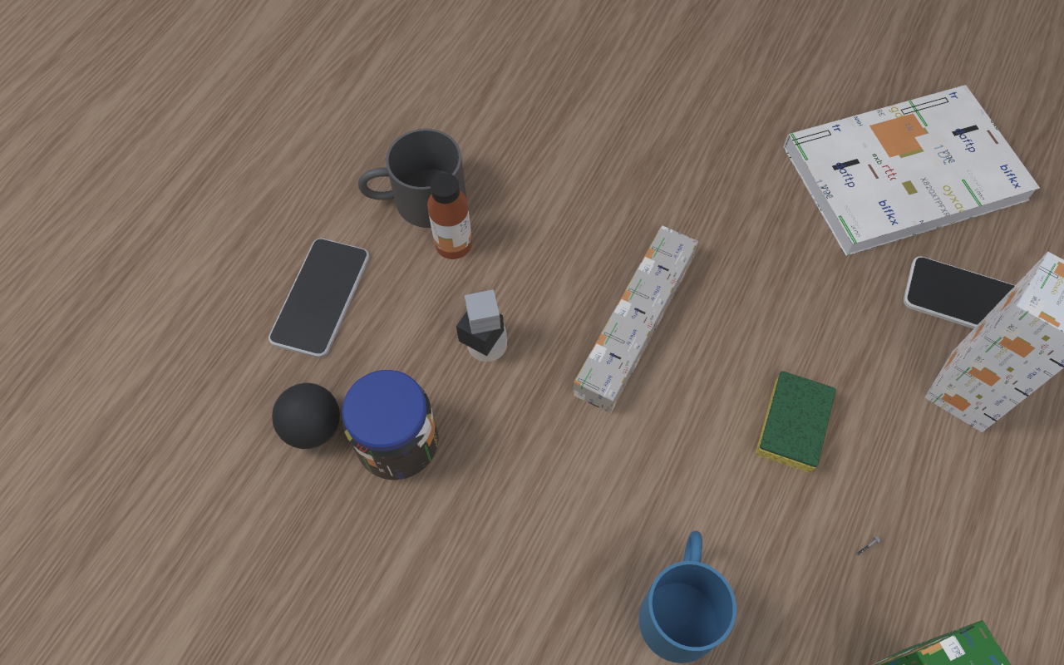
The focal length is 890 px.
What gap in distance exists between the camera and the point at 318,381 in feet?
3.144

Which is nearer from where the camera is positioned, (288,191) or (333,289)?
(333,289)

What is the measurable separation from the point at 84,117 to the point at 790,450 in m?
0.937

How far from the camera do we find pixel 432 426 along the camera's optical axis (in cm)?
87.3

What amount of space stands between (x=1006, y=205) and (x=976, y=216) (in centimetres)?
4.0

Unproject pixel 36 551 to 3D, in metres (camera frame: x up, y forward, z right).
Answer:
(-0.215, 0.878, -0.486)

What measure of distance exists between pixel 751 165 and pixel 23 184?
34.58 inches

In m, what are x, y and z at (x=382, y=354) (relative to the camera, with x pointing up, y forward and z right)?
(-0.024, 0.972, -0.162)

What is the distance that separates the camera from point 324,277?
100.7 cm

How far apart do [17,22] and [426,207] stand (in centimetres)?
66.0

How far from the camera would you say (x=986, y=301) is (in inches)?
38.91

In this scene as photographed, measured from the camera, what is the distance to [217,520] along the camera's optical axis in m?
0.891

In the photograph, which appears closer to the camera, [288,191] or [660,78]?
[288,191]

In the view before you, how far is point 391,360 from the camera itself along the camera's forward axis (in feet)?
3.179

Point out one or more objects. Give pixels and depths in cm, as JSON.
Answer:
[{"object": "sponge", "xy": [796, 421], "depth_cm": 90.7}, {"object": "box", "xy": [1007, 350], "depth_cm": 81.2}]

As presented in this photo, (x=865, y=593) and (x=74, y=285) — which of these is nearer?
(x=865, y=593)

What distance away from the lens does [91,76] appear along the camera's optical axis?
3.784ft

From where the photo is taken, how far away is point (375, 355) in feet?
3.188
